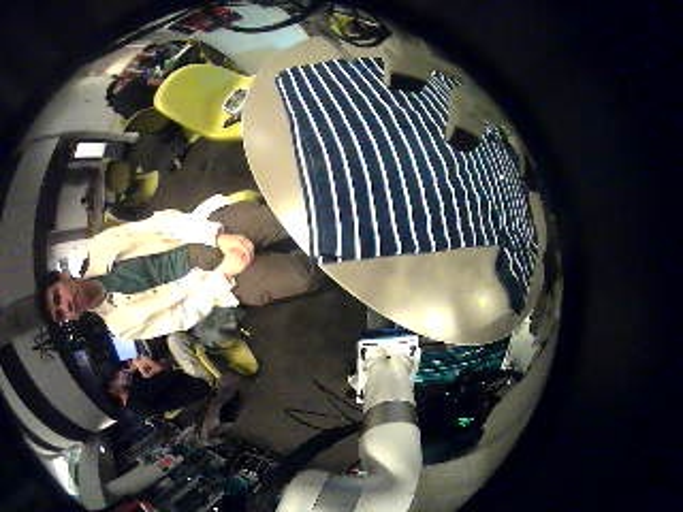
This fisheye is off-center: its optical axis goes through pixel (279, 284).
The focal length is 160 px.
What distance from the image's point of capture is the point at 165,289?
0.537 m

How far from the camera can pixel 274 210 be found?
0.875 feet

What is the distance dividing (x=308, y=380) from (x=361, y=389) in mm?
1138

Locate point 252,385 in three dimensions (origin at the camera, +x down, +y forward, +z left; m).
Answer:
(1.083, 1.525, 0.263)

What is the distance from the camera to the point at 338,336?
42.55 inches

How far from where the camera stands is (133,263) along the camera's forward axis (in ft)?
1.515

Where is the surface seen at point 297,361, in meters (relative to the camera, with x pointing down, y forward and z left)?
(0.660, 1.269, -0.171)

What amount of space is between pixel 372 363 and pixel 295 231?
0.993 ft

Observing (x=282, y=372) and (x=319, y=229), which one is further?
(x=282, y=372)

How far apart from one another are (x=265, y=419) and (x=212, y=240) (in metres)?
2.185

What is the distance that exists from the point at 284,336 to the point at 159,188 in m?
2.547

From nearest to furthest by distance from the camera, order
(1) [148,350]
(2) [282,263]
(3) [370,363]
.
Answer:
(3) [370,363] → (2) [282,263] → (1) [148,350]

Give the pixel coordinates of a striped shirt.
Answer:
(406,161)

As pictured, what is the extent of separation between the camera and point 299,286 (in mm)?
520

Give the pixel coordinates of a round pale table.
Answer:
(427,289)

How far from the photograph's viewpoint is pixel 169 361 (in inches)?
41.16

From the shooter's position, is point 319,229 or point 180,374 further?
point 180,374

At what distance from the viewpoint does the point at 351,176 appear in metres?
0.195

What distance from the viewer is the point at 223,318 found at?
1.158 m
